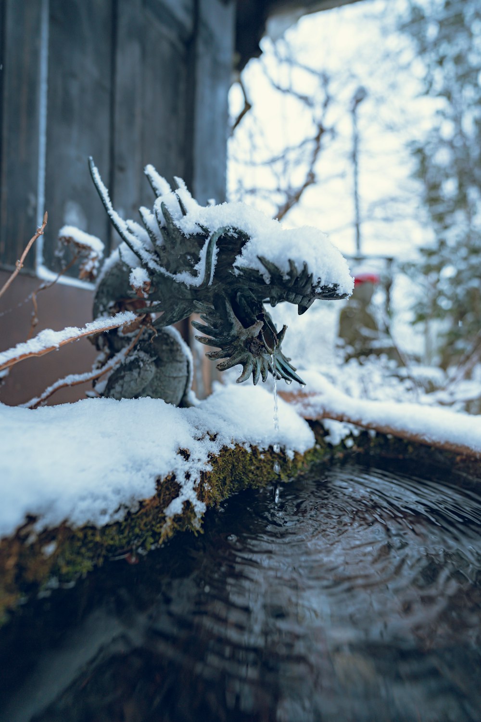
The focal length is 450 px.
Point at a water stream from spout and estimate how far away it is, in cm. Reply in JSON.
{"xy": [276, 412], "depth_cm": 69.5}
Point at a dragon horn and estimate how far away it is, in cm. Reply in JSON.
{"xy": [111, 210], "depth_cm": 59.7}
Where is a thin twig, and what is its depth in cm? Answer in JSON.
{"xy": [83, 375], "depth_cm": 67.0}
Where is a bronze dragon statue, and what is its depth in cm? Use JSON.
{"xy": [208, 288], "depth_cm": 56.1}
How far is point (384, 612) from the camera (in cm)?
41.6
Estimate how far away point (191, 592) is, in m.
0.425
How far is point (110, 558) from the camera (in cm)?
44.5
